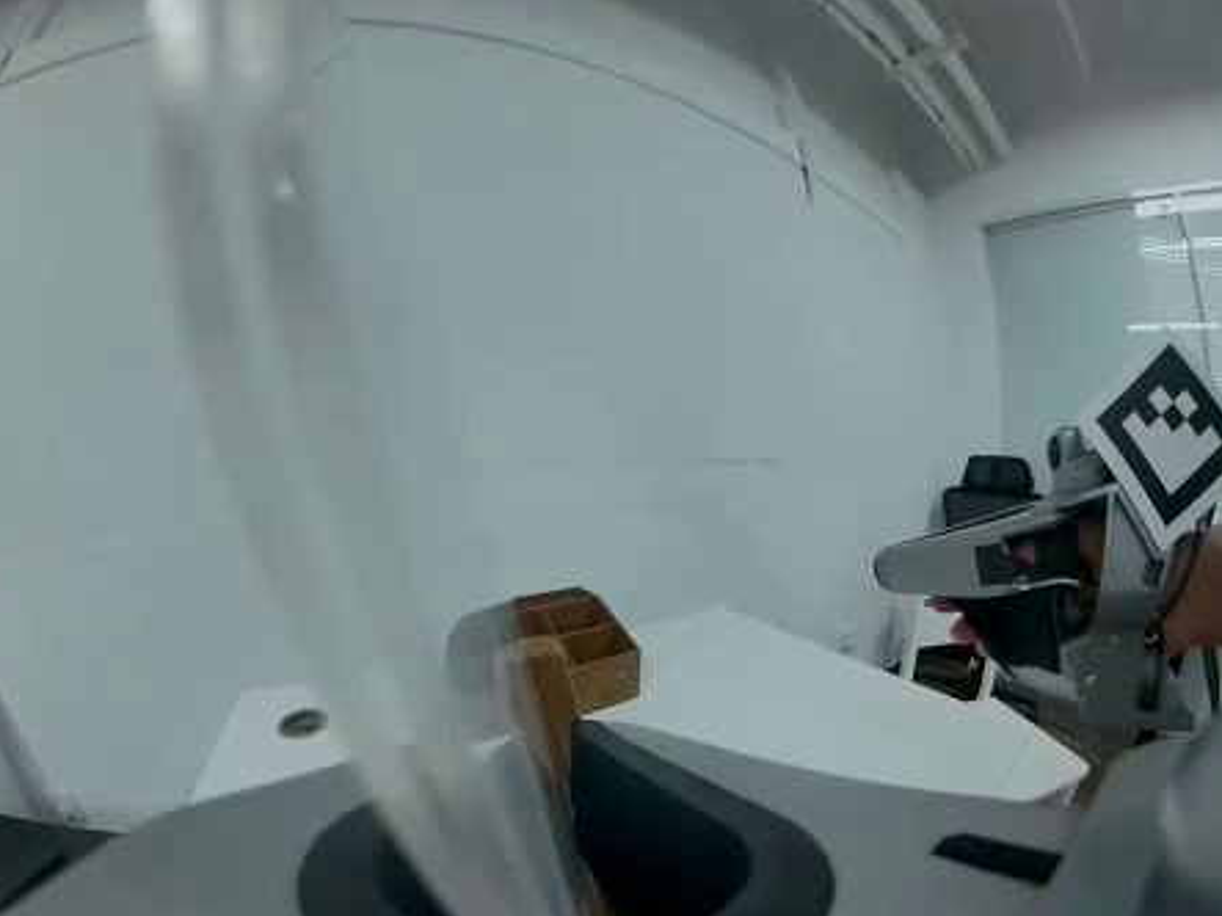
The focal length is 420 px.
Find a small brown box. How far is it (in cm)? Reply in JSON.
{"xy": [613, 669], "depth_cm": 51.6}
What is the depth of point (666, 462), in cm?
99.9
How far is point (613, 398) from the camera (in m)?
0.921
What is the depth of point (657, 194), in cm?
90.7
